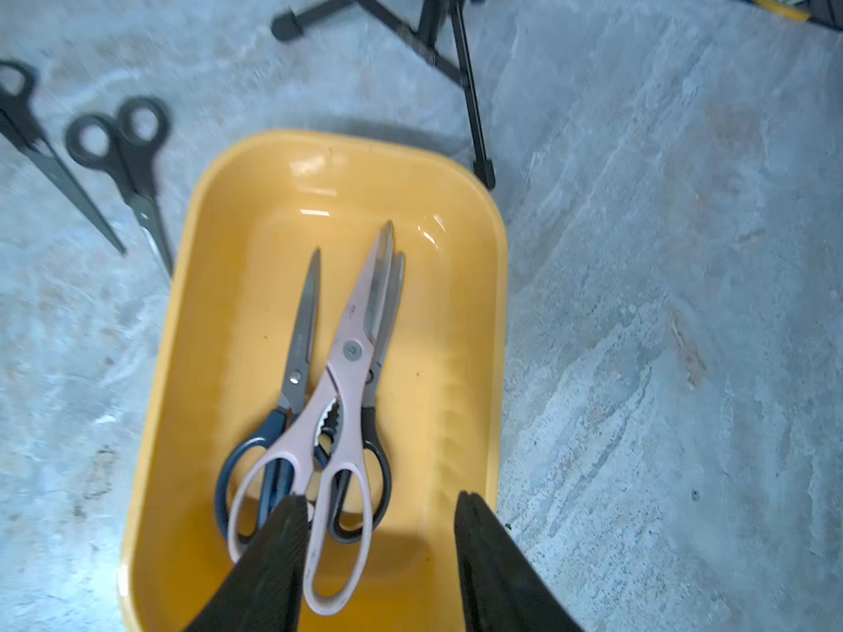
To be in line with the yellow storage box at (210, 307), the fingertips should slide 9.1 cm left.
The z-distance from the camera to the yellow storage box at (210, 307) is 19.3 cm.
